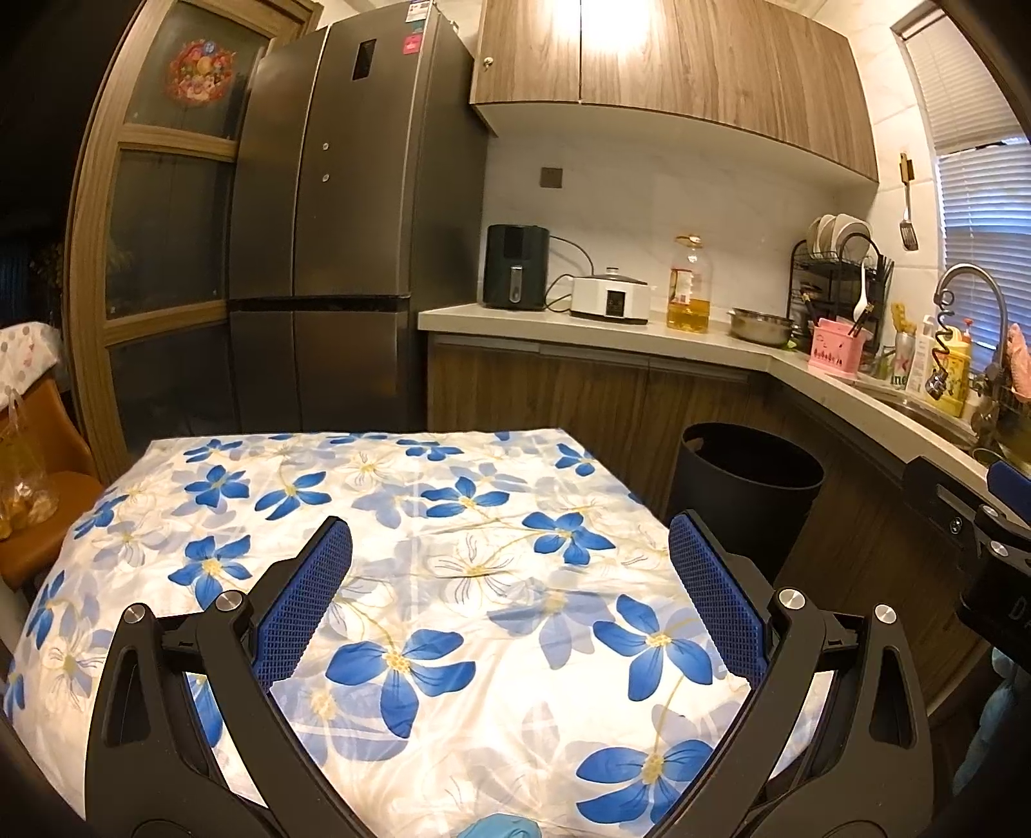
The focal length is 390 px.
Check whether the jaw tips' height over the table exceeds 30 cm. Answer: No
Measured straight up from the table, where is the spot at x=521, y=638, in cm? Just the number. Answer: 0.0
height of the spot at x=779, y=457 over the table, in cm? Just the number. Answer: 4.5
